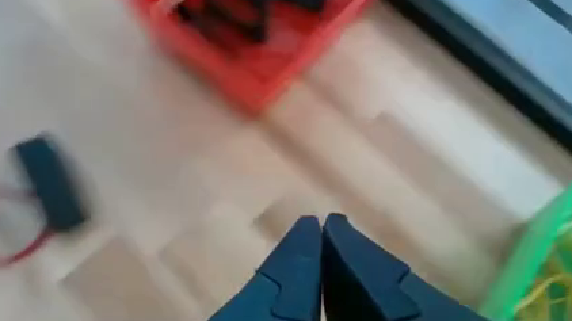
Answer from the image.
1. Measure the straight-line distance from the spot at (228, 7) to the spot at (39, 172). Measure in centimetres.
approx. 15.2 cm
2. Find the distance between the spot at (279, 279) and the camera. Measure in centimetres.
approx. 7.0 cm
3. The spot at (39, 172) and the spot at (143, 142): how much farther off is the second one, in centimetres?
approx. 3.3 cm
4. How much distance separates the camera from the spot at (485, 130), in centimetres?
approx. 28.8 cm
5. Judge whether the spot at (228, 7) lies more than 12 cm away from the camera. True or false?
true
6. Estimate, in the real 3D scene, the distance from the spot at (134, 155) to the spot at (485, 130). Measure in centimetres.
approx. 22.1 cm
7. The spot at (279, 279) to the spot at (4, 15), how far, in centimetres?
approx. 28.9 cm
